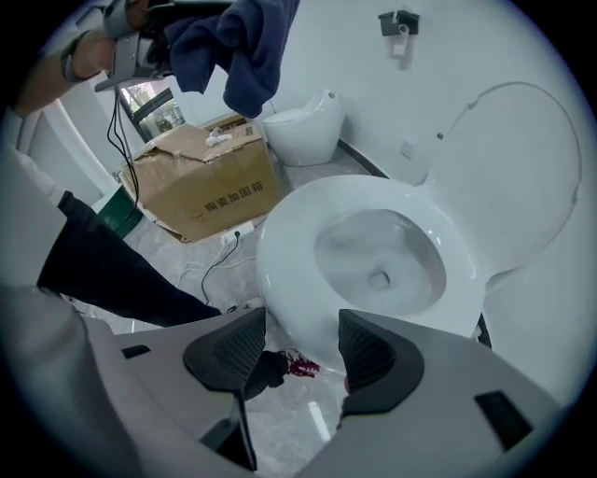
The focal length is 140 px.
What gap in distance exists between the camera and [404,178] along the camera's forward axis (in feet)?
2.331

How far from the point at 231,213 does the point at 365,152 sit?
1102mm

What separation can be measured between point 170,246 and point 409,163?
1.711m

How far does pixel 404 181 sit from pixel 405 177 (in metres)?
0.025

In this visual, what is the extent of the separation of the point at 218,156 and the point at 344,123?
3.865 feet

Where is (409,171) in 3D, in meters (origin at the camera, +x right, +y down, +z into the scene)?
(0.635, -0.407, 0.656)

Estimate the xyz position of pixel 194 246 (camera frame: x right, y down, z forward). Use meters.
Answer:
(-0.714, 0.035, 0.818)

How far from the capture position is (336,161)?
116.4 centimetres

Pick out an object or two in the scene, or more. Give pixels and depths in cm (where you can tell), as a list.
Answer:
- floor [307, 421]
- toilet seat [289, 233]
- lid [522, 158]
- cardboard box [201, 182]: 57.7 cm

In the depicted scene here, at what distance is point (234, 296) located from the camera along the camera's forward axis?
62.3 centimetres

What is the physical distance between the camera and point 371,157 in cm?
92.7

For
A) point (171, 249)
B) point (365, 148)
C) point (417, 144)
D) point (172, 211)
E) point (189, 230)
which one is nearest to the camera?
point (417, 144)

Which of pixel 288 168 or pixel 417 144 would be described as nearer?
pixel 417 144

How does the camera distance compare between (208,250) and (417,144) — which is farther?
(208,250)

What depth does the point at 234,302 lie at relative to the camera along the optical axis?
23.86 inches

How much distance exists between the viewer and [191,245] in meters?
0.826

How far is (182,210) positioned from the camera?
637 millimetres

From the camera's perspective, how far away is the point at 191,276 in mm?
703
